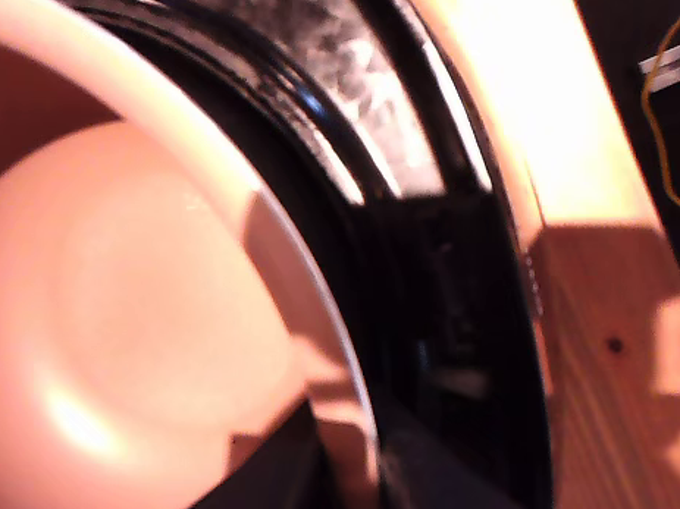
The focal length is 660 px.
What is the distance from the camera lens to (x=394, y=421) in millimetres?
111

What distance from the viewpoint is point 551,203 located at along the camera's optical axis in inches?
11.79

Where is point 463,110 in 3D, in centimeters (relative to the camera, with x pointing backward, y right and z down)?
(-13.4, 2.5, -2.9)

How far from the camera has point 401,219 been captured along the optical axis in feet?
0.452

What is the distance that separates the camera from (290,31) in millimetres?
139

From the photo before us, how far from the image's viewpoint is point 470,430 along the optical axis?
137 millimetres

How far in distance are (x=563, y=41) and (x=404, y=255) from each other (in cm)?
19.8

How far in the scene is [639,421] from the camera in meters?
0.299

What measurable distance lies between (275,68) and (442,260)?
0.054 meters

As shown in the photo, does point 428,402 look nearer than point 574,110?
Yes

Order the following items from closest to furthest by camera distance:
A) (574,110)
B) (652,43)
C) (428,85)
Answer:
(428,85) → (574,110) → (652,43)

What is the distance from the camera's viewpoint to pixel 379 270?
14.0cm

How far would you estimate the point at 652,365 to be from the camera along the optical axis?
29.6 centimetres

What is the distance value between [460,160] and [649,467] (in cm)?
23.0

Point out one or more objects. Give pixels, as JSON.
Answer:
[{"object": "pot", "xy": [94, 327]}]

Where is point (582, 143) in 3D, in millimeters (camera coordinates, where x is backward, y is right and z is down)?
(-294, 106, -49)

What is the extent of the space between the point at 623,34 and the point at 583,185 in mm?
711

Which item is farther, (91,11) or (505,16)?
(505,16)
